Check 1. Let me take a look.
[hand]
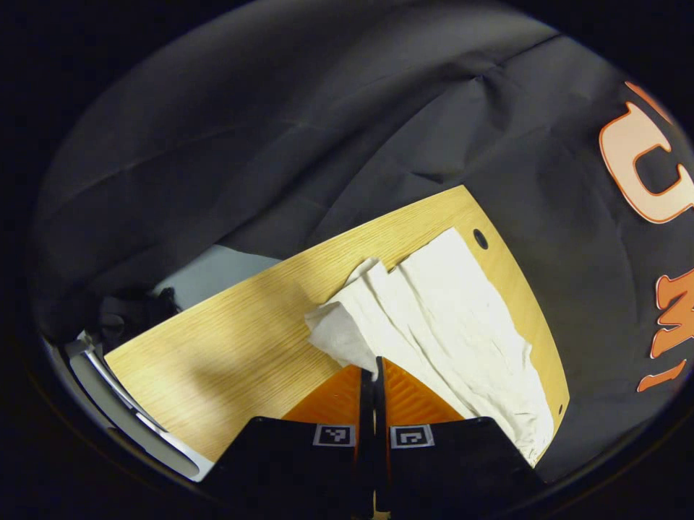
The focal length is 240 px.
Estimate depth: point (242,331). Around 7.1 inches.
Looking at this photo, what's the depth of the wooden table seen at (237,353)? Estimated at 6.6 inches.
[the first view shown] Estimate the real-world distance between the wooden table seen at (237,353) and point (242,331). Around 0.9 inches, point to point.
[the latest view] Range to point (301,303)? I'd say 8.6 inches.
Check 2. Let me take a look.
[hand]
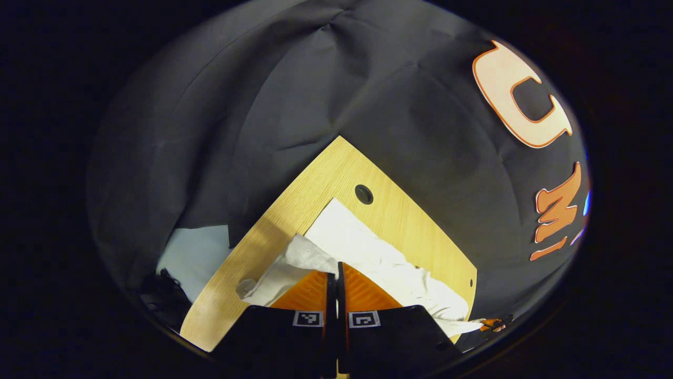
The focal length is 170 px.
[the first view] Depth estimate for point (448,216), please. About 17.3 inches from the camera.
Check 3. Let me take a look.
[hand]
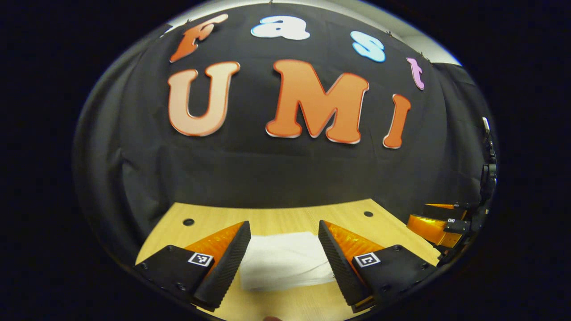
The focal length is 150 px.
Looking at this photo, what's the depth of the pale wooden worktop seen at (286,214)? Close to 25.6 inches.
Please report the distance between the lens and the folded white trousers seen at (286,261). Around 13.7 inches.
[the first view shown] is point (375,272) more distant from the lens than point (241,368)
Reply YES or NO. YES
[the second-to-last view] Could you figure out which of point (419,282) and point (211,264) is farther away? Point (211,264) is the farther one.
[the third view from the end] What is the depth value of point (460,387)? I'd estimate 9.7 inches.
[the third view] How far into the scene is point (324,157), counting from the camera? It's roughly 20.4 inches from the lens.
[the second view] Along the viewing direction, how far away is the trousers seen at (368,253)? That's 12.2 inches.
